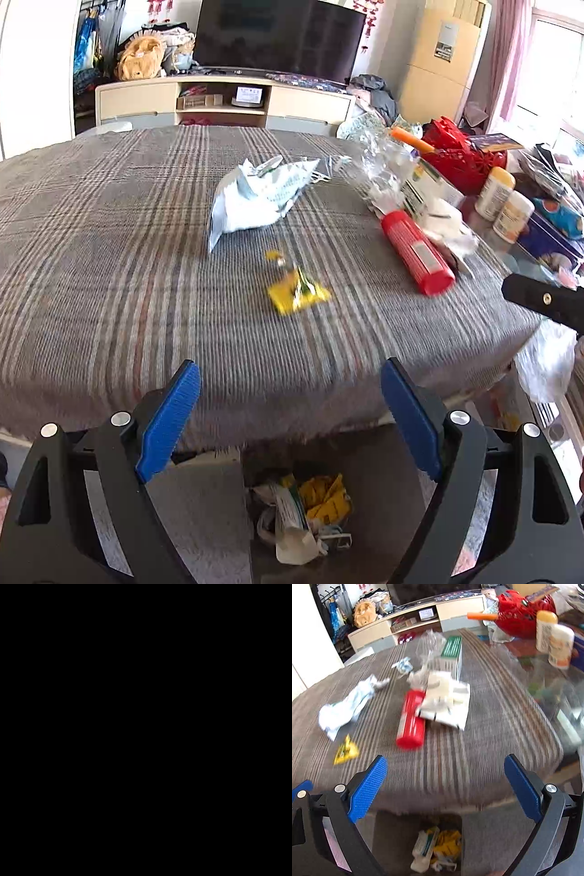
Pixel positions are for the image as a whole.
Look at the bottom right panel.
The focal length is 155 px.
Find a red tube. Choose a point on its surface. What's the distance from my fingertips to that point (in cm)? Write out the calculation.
Where the fingertips would meet: pixel (445, 758), depth ≈ 12.9 cm
Red tube: pixel (411, 721), depth ≈ 18.5 cm
Ahead = object depth - fingertip depth = 18.5 - 12.9 = 5.6 cm
Right of the fingertips ≈ -4.1 cm
Down from the fingertips ≈ -3.0 cm
Distance = √(ahead² + right² + down²) = √(5.6² + (-4.1)² + (-3.0)²) = 7.6 cm
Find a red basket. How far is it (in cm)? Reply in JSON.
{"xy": [520, 613], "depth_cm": 28.1}
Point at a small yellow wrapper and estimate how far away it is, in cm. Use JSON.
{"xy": [346, 750], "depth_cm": 19.7}
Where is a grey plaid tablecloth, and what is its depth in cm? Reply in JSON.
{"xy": [469, 751], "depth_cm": 17.0}
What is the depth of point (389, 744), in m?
0.203
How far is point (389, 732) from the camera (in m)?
0.218
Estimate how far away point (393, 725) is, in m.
0.227
